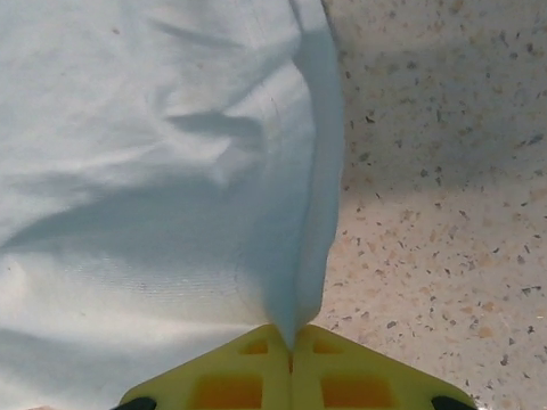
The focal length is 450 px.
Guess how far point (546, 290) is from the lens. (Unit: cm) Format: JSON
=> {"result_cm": 13.5}
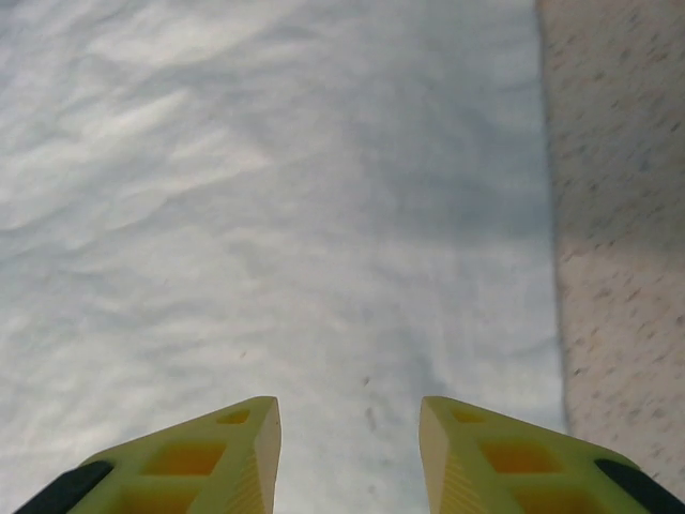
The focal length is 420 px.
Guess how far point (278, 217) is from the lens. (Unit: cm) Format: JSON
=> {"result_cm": 22.0}
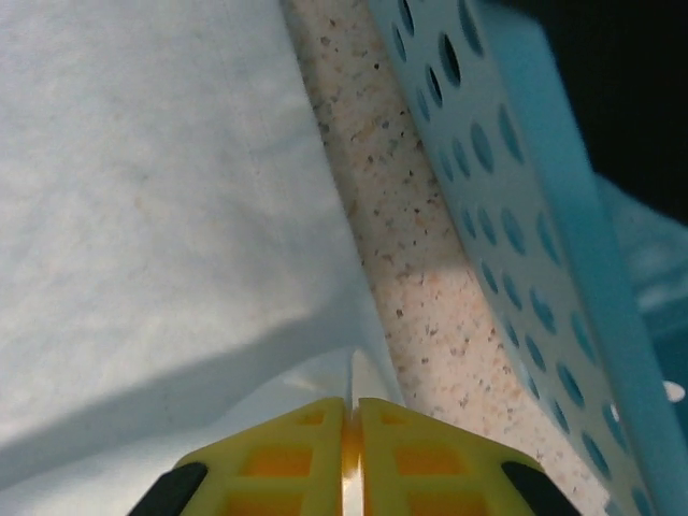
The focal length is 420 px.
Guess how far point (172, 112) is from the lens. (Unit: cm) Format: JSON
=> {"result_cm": 12.0}
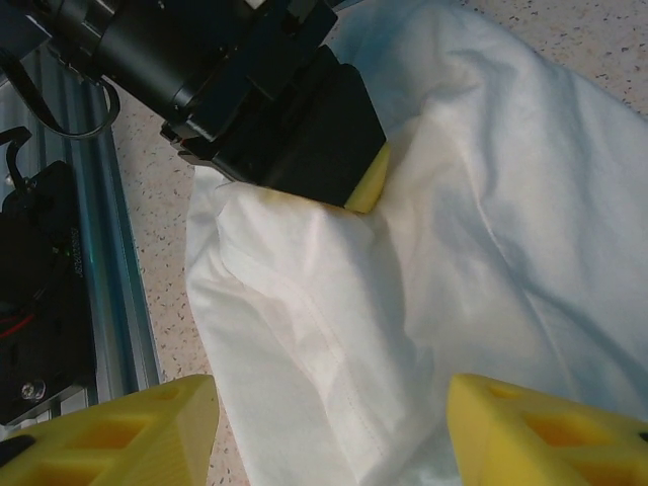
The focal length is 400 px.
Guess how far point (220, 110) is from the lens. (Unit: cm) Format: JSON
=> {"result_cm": 12.2}
